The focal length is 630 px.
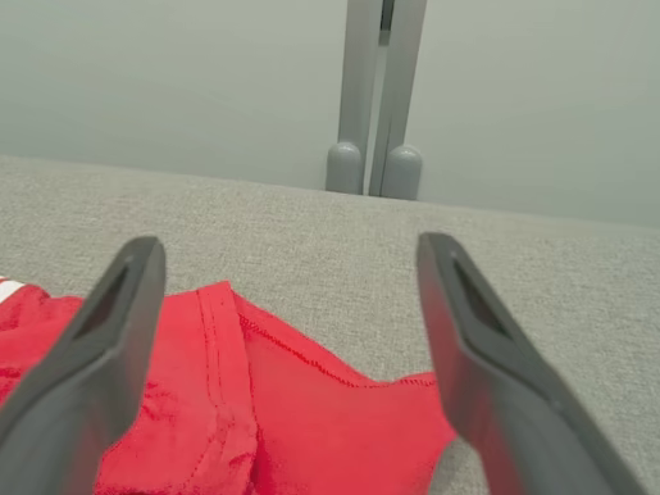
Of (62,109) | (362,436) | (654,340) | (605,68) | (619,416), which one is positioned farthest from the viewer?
(62,109)

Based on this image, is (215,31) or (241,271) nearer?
(241,271)

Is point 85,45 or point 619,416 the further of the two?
point 85,45

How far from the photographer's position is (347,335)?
0.322 metres

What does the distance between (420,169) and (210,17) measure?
0.980ft

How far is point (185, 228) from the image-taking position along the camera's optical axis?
38.8 centimetres

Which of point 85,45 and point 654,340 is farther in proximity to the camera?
point 85,45

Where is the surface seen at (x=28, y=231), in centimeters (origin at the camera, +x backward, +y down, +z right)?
(-36.9, -0.9, -18.4)

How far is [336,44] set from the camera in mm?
668

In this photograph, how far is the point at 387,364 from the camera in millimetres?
309

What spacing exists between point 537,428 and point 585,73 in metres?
0.669

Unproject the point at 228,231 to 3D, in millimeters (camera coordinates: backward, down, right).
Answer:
(-391, -10, -63)

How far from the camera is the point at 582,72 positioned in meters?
0.666

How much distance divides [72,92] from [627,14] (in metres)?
0.611

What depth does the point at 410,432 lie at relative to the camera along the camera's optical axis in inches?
9.33

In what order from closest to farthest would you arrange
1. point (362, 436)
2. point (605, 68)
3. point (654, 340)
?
point (362, 436)
point (654, 340)
point (605, 68)

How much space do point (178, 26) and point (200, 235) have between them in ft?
1.239

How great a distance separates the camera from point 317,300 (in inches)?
13.44

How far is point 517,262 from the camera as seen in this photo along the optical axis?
1.289 feet

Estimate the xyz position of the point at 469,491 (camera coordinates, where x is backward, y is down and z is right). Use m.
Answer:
(-0.262, 0.096, 0.054)

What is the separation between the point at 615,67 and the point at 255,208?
44.4 cm

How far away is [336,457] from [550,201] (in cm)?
61.3

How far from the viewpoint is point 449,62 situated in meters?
0.676
